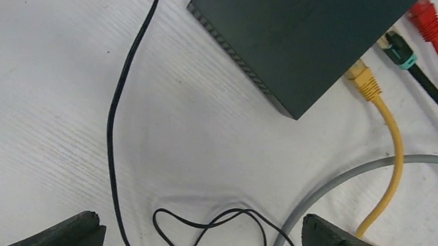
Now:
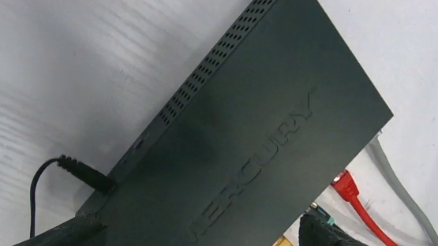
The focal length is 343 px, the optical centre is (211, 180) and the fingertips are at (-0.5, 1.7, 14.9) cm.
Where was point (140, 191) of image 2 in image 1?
out of view
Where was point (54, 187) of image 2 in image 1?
out of view
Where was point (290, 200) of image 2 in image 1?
[367, 19]
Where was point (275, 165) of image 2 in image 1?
out of view
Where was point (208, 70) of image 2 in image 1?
out of view
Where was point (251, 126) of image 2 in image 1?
out of view
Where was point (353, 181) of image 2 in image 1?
[436, 14]
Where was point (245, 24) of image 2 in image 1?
out of view
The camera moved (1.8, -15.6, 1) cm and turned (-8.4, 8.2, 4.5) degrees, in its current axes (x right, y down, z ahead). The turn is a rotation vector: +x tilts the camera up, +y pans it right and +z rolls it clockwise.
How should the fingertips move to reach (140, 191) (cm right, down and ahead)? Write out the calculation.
Match in image 1: out of view, so can't triangulate
Depth ≈ 16.4 cm
Right of the camera = (x - centre x) * depth / focal length = (140 - 211) * 16.4 / 343 = -3.4 cm
Down from the camera = (y - centre y) * depth / focal length = (191 - 180) * 16.4 / 343 = 0.5 cm
Offset = (right, down, depth) - fingertips = (-3.4, 0.5, 16.4) - (-0.5, 1.7, 14.9) = (-2.9, -1.2, 1.5) cm
If I closed now, would that point be between the fingertips? no
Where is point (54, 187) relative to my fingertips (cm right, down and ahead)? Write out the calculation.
Match in image 1: out of view, so can't triangulate
Depth ≈ 17.5 cm
Right of the camera = (x - centre x) * depth / focal length = (54 - 211) * 17.5 / 343 = -8.0 cm
Down from the camera = (y - centre y) * depth / focal length = (187 - 180) * 17.5 / 343 = 0.4 cm
Offset = (right, down, depth) - fingertips = (-8.0, 0.4, 17.5) - (-0.5, 1.7, 14.9) = (-7.5, -1.3, 2.6) cm
If I closed now, would that point be between the fingertips? no
